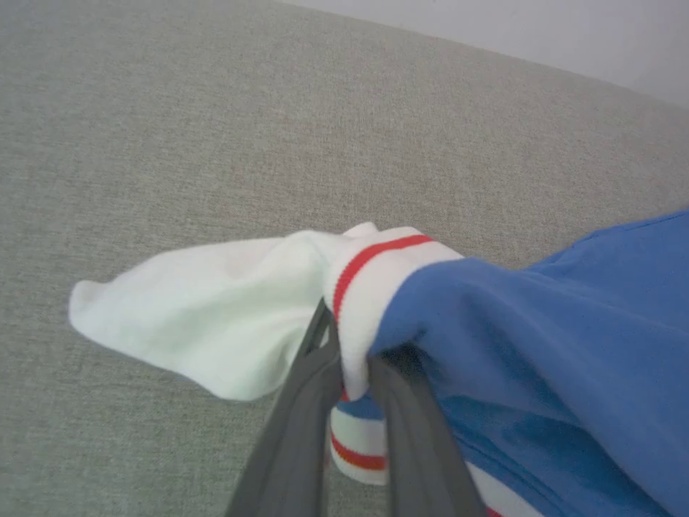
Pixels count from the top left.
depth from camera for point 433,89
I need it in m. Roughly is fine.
Around 0.25 metres
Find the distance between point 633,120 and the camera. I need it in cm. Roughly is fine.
Around 28 centimetres
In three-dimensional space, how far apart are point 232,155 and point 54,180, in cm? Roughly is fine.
Around 8 centimetres
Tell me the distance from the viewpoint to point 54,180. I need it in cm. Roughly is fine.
Around 16 centimetres
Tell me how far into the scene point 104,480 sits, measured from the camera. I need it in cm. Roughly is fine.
Around 11 centimetres
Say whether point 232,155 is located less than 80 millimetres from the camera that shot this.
Nope
